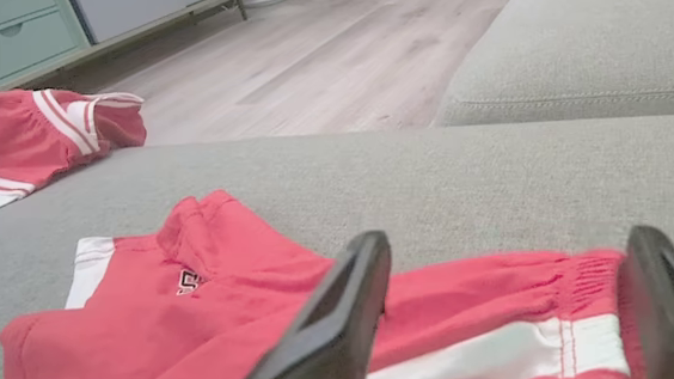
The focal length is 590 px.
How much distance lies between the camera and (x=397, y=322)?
0.625 feet

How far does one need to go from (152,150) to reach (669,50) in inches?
20.35

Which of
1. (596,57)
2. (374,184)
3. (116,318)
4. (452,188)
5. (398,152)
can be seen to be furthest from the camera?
(596,57)

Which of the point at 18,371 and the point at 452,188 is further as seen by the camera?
the point at 452,188

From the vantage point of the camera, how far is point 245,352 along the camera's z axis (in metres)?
0.213

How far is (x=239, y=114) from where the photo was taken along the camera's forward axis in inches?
74.50

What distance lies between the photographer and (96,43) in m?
2.497

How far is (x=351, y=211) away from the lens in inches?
14.18

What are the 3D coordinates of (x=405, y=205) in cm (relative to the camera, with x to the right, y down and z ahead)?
(4.0, 0.9, 35.0)

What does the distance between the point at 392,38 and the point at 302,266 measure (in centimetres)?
208.0

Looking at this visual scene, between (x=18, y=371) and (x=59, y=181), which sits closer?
(x=18, y=371)

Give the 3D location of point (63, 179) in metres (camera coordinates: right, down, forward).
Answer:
(-0.229, -0.008, 0.586)

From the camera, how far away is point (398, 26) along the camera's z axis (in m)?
2.405

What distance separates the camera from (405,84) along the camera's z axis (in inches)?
69.52

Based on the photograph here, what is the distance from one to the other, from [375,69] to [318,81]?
18.8cm

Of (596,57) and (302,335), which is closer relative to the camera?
(302,335)

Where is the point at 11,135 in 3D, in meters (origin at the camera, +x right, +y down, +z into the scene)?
(-0.278, -0.047, 0.605)

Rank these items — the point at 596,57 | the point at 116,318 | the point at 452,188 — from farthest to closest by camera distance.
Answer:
the point at 596,57
the point at 452,188
the point at 116,318

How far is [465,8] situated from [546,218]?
7.567ft

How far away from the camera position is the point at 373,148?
1.501 ft

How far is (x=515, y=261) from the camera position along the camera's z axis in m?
0.192

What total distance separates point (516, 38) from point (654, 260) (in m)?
0.647

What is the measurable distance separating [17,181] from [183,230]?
30.2 centimetres
